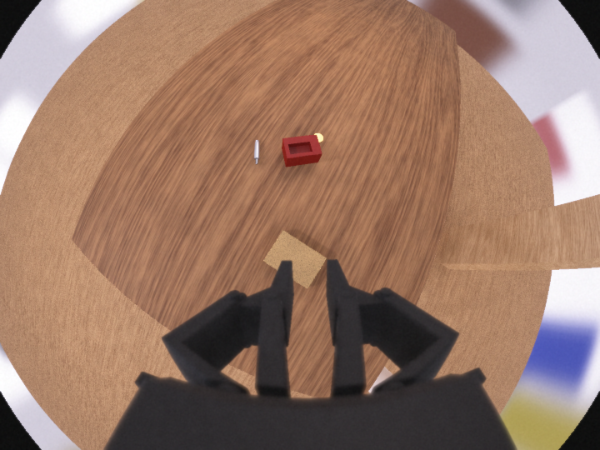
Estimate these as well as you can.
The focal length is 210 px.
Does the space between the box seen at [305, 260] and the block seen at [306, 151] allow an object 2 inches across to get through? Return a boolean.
true

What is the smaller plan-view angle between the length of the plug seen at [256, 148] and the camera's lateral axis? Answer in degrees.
~87 degrees

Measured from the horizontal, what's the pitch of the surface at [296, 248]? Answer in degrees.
~0 degrees

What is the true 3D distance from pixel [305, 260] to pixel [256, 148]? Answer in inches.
~9 inches

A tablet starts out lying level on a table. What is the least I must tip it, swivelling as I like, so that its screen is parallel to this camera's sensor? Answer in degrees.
~10 degrees

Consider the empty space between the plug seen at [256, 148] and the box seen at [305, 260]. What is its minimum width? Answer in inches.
~5 inches

